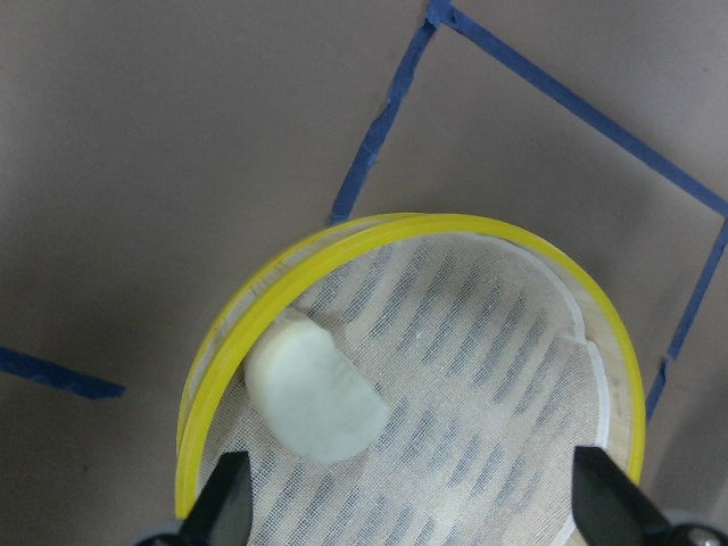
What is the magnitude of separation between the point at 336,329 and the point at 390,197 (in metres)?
0.076

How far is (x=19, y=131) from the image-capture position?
0.719 ft

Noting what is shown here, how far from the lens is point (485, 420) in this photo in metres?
0.276

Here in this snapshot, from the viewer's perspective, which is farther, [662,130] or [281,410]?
[662,130]

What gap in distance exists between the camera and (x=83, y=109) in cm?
22.6

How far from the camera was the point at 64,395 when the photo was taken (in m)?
0.239

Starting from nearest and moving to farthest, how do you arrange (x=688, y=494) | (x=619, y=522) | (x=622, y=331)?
(x=619, y=522)
(x=622, y=331)
(x=688, y=494)

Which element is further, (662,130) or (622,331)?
(662,130)

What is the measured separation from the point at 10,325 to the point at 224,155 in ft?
0.388

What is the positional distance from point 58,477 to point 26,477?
0.042ft

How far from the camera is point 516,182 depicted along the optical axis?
0.297 meters

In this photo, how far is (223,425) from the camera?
0.767 ft

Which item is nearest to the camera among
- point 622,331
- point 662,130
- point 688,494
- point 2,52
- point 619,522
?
point 619,522

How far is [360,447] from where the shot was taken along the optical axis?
24.8 cm

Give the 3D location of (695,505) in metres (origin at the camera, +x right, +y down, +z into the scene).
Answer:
(0.234, 0.170, 0.384)

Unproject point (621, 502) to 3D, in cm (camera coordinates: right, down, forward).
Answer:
(5.5, 5.1, 11.7)

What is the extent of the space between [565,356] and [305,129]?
6.99 inches

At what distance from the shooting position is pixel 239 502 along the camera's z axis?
12.9 cm

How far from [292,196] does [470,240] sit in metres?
0.089

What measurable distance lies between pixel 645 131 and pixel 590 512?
0.262 m

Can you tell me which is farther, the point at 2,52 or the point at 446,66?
the point at 446,66

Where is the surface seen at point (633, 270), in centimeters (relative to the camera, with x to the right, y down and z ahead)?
(16.3, -0.2, 33.2)

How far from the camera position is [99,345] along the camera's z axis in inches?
9.49
